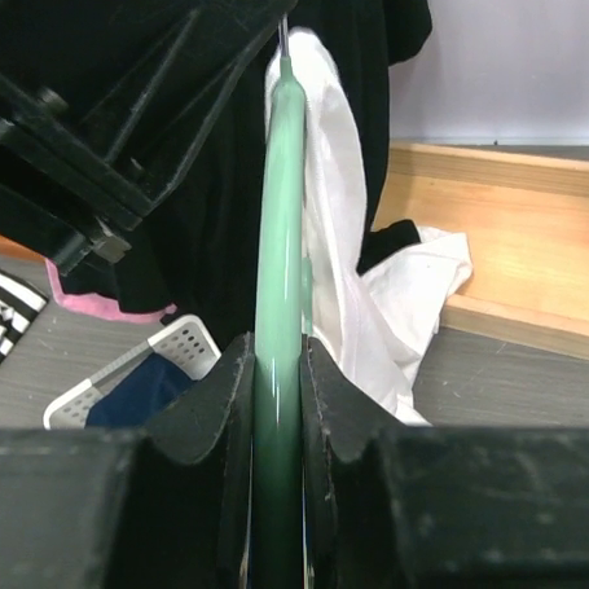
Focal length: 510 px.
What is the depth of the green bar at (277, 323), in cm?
12.8
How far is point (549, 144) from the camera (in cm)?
72.5
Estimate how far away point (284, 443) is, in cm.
11.3
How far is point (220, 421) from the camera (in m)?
0.082
